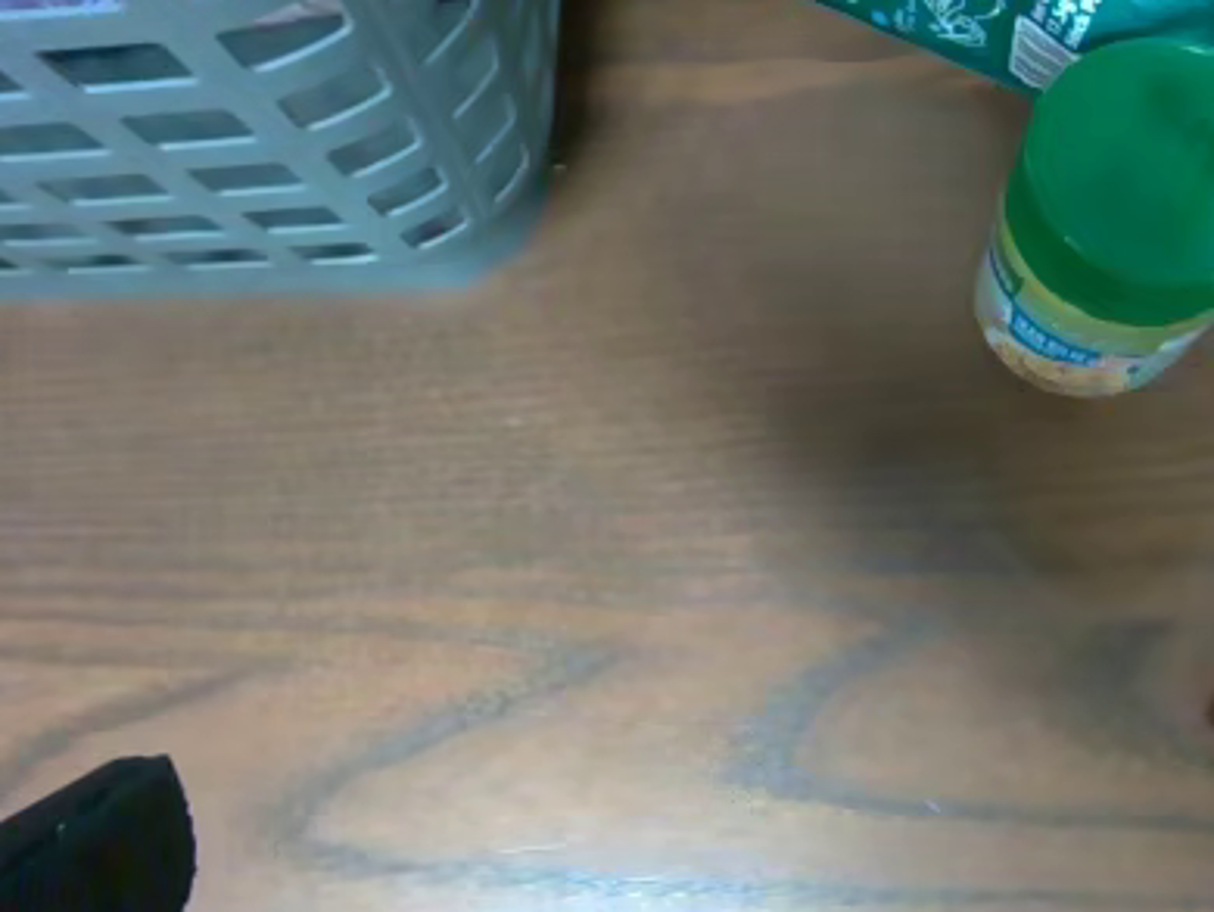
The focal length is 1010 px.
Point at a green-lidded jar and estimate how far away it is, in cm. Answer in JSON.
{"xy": [1156, 185], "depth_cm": 23.3}
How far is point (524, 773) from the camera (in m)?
0.29
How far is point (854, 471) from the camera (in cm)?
30.4
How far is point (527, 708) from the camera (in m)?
0.29
